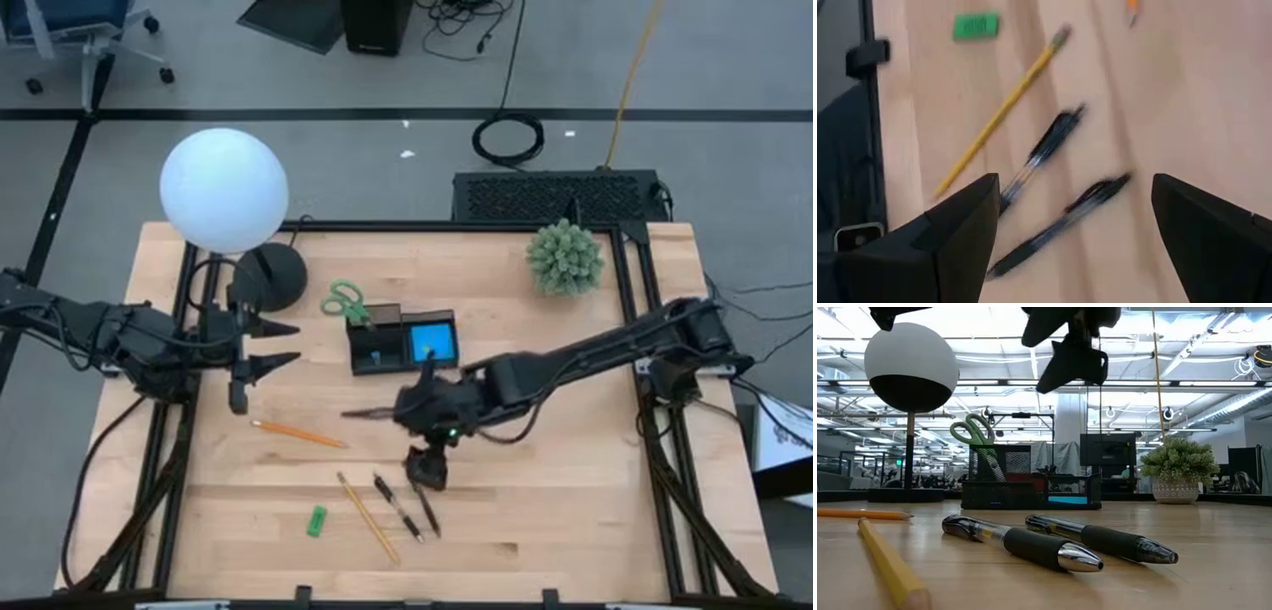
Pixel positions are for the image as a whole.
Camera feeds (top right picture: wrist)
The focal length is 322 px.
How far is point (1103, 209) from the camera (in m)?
0.231
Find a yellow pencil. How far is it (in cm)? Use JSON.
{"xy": [1003, 114], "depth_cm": 26.8}
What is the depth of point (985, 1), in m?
0.292
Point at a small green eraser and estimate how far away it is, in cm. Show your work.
Position in the image: (975, 26)
Opposite edges: (976, 14), (976, 39)
Span in the image = 39 − 14 = 25 px
Physical span ≈ 2.3 cm
Distance from the camera = focal length × physical span ÷ span in the image = 322 × 2.3 ÷ 25 = 29.6 cm
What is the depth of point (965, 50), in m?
0.293
